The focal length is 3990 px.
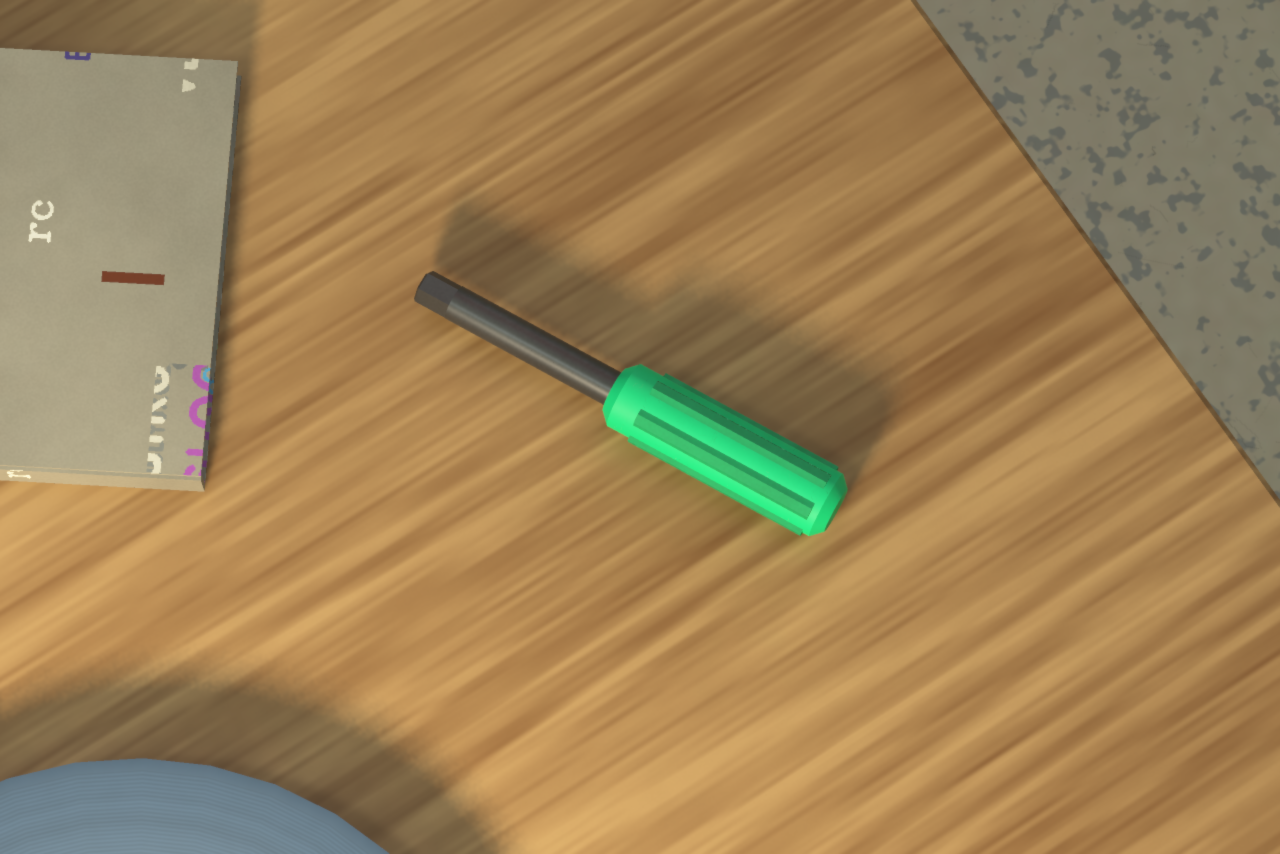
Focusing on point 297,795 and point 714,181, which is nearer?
point 297,795

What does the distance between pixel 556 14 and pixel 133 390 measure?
0.16m

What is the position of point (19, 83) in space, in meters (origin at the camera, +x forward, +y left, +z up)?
(1.092, 0.170, 0.094)

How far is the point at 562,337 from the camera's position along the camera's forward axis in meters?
1.08

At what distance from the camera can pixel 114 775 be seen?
3.382 ft

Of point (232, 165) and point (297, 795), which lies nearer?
point (297, 795)

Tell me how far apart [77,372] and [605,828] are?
0.612 ft

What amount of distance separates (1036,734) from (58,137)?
0.31 meters

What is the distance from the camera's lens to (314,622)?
1062 mm

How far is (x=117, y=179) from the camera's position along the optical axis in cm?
108.4

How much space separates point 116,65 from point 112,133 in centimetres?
2.0

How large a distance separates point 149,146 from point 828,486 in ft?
0.68

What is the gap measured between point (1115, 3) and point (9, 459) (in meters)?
0.89

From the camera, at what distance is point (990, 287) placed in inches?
42.94

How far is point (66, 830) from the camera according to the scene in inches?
40.59

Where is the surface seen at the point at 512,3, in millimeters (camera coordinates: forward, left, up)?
(1113, 36, 118)

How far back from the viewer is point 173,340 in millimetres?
1071

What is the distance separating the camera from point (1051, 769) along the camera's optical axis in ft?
3.46

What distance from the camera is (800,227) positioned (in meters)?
1.09

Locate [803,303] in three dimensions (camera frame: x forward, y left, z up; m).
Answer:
(1.089, -0.045, 0.034)
